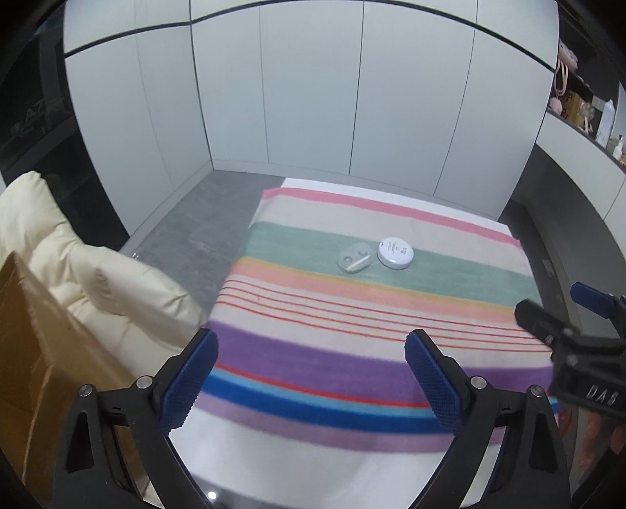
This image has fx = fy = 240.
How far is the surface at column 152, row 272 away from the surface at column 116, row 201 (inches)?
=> Approximately 35.7 inches.
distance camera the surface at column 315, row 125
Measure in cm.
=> Approximately 104.0 centimetres.
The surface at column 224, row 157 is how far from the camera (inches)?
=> Approximately 52.5 inches.
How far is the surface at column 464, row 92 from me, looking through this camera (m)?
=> Approximately 0.665 metres.
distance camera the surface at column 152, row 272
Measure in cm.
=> Approximately 25.0 centimetres.
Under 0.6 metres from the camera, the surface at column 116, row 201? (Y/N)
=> N.
